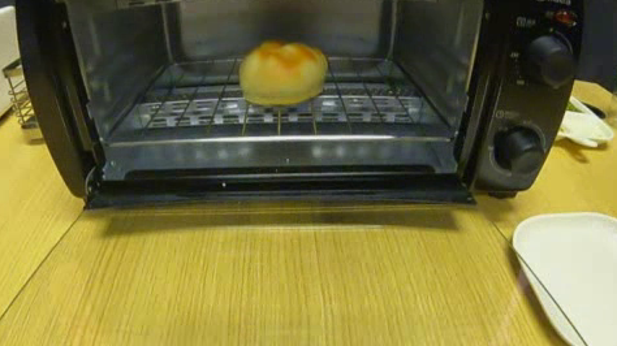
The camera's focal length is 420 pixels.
> Depth estimate for the golden bun located at (284, 72), please. (Unit: cm)
27.2 cm.
> Depth estimate for the empty white plate located at (603, 284), please. (Unit: cm)
20.9 cm.
> Depth estimate for the black electric oven located at (509, 81), please. (Unit: cm)
19.7 cm.
> Grasp planning: width of the golden bun located at (284, 72) in cm?
6.3 cm.
> how far away is the black electric oven located at (509, 81) from the empty white plate located at (603, 284)
(Unit: cm)
15.5 cm.
